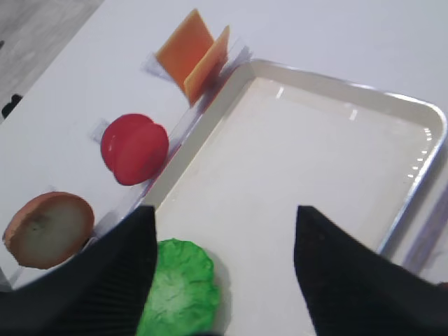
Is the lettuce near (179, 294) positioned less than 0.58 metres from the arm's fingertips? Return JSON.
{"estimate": true}
